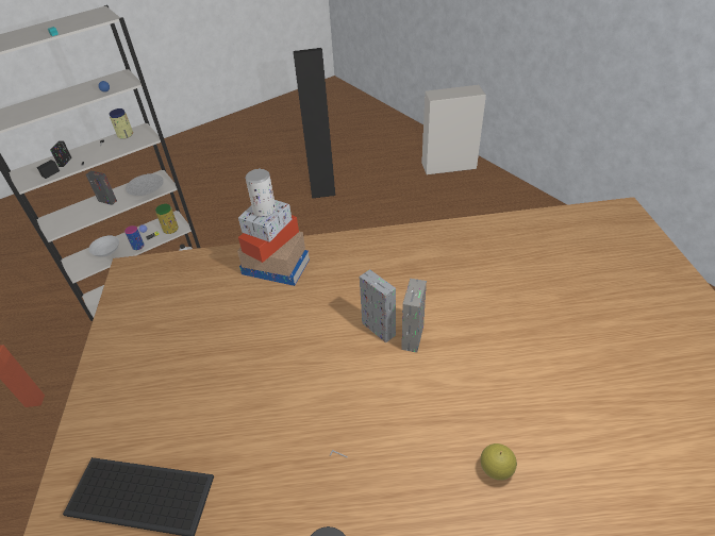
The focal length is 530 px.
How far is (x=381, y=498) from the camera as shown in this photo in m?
1.115

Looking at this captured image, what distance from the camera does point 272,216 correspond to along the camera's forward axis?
4.834 ft

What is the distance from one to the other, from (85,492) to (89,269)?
1792 millimetres

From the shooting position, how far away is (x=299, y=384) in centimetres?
132.6

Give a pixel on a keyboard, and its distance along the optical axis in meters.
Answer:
(140, 497), 1.115 meters

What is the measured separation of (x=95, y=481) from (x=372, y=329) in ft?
2.482

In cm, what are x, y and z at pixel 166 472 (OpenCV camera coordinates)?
(-42.6, 45.7, 115.0)

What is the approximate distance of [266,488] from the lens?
1136mm

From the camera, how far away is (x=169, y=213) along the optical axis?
2.754m

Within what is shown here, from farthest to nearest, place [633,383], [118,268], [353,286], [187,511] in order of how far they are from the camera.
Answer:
[118,268]
[353,286]
[633,383]
[187,511]

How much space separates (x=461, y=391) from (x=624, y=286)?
59.4 cm

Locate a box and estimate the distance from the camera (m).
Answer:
[378, 305], 1.336 m

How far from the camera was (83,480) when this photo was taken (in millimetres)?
1143

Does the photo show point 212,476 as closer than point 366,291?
Yes

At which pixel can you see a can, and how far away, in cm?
(261,193), 141.3 cm

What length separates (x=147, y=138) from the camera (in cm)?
248.3

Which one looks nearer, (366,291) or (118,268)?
(366,291)

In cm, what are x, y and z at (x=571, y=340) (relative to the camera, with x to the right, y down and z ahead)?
(54.8, 18.7, 139.3)

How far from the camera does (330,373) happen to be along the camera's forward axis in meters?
1.346

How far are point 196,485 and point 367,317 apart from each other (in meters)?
0.586
